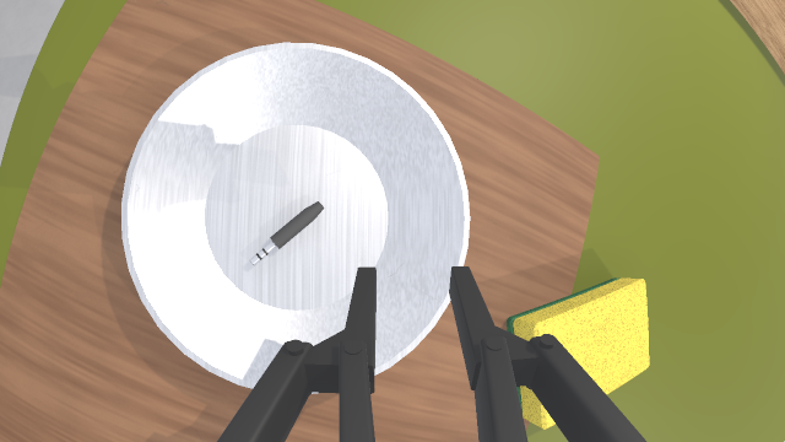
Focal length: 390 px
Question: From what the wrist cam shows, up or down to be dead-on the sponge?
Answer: down

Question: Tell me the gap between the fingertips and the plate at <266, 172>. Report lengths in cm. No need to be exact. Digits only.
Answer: 9

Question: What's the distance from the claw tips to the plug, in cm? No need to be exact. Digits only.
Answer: 7

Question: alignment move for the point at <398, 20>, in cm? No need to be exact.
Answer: 0 left; 9 up

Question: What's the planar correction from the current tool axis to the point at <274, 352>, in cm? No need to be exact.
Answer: 6 left; 4 down

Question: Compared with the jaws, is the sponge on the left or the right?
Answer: right

